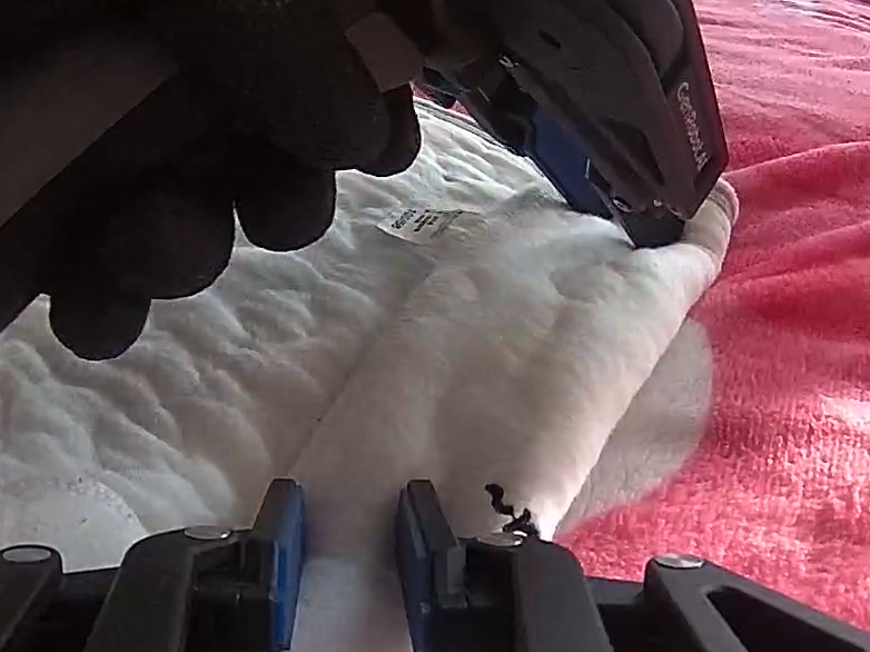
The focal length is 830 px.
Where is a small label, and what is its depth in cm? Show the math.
Position in the image: (414, 224)
Opposite edges: (380, 221), (447, 227)
Span in pixels = sqrt((447 - 380)^2 + (227 - 221)^2) = 67 px
Actual span: about 1.9 cm
Depth = focal length * actual span / span in pixels = 830 * 1.9 / 67 = 23.5 cm
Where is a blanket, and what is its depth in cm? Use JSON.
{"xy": [470, 334], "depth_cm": 16.0}
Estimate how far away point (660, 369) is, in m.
0.187
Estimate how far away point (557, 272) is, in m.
0.187
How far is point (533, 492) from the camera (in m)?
0.128
